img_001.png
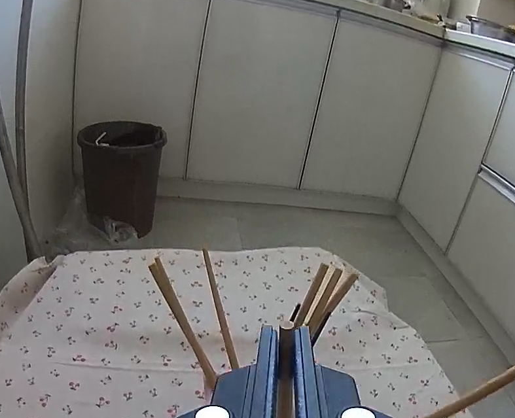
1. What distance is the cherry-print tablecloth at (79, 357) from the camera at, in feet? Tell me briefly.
Looks like 1.4 feet.
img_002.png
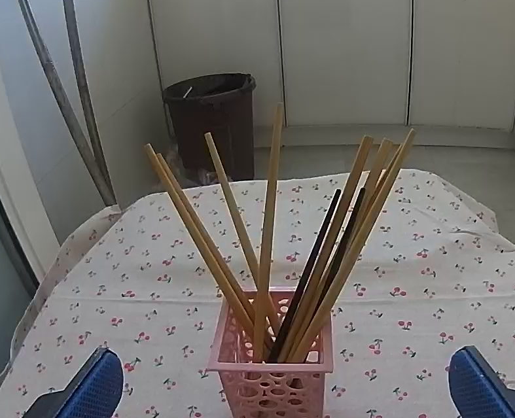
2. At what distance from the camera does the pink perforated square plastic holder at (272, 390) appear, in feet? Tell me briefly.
That's 0.8 feet.
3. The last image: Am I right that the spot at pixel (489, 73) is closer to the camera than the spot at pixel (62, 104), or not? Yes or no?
no
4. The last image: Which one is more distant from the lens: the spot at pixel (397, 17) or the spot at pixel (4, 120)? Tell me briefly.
The spot at pixel (397, 17) is farther.
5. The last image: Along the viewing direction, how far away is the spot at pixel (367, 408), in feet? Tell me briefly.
Maybe 1.0 feet.
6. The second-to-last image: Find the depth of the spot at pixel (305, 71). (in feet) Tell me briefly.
That's 4.1 feet.
